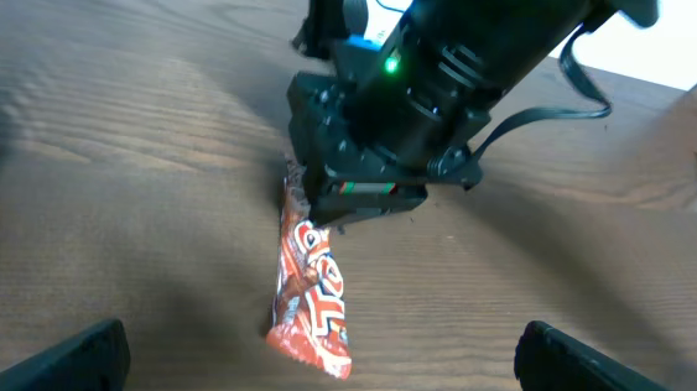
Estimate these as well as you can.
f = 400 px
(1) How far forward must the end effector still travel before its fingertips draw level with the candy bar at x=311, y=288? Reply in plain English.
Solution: Estimated 126 mm.
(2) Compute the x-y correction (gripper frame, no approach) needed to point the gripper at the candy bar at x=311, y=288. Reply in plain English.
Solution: Shift 5 mm to the left and 84 mm down.
